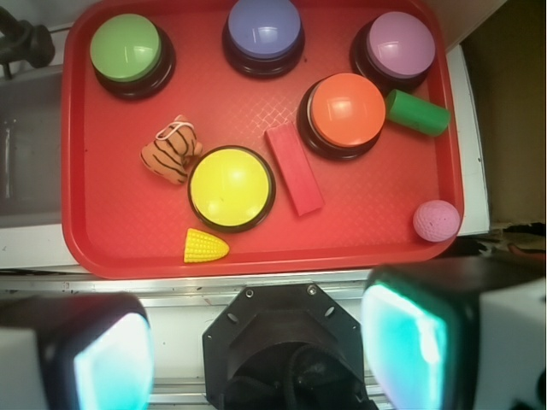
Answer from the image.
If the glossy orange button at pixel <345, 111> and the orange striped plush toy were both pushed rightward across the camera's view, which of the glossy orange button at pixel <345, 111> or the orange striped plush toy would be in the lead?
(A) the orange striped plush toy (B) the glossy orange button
(B)
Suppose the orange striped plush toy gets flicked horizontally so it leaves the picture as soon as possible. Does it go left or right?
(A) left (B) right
(A)
